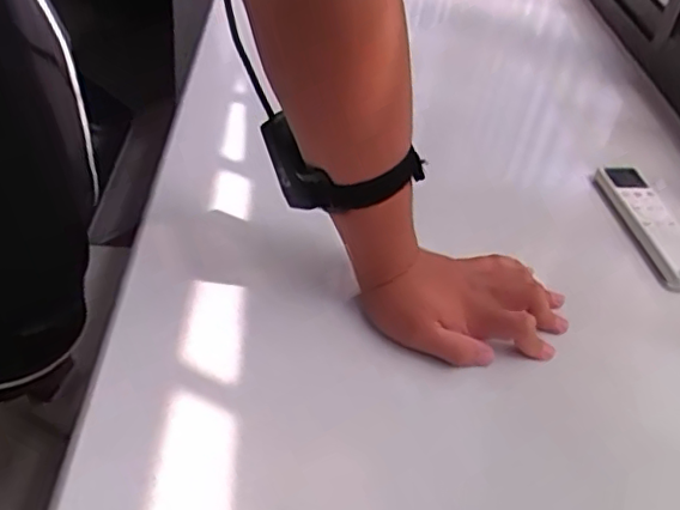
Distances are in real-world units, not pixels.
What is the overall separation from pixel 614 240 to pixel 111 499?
135.3 cm

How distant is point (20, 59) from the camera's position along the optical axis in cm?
52.8

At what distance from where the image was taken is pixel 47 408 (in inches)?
40.85

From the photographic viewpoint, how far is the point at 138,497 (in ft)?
1.288

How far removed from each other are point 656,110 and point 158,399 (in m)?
0.681

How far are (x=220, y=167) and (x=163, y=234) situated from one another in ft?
0.356

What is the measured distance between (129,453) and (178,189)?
10.44 inches

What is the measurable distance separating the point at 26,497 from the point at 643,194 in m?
0.890

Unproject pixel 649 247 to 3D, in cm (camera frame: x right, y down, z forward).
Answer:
(27.3, -0.7, 59.8)

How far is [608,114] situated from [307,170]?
107.7 cm

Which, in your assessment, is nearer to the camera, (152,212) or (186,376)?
(186,376)

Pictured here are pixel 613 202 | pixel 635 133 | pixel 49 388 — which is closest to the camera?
pixel 613 202

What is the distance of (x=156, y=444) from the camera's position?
415 millimetres

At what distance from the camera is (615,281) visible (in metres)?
1.507

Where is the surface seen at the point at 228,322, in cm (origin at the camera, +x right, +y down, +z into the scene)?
(-8.1, 4.9, 50.1)

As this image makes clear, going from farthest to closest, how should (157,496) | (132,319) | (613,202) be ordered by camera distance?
(613,202), (132,319), (157,496)

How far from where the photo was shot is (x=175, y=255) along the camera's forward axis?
548 millimetres

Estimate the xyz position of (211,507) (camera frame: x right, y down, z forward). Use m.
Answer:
(-0.072, 0.141, 0.390)

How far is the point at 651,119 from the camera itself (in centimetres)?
83.0

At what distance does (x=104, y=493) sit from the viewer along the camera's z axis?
0.391m

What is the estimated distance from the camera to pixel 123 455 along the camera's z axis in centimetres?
41.0

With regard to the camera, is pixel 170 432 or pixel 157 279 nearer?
pixel 170 432

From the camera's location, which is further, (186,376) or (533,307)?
(533,307)
